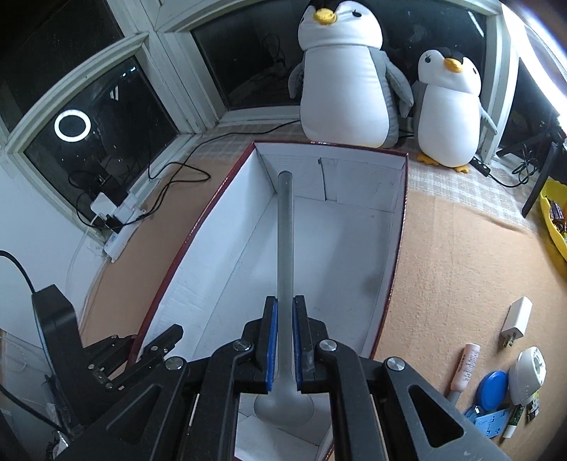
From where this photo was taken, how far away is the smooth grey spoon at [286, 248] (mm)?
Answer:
133 mm.
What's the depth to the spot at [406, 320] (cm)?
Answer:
20.7 cm.
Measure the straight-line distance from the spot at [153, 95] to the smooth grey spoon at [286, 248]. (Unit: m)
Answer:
0.616 m.
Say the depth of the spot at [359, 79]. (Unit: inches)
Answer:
9.3 in.
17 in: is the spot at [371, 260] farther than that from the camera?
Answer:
No.
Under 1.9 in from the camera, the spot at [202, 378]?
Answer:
No.
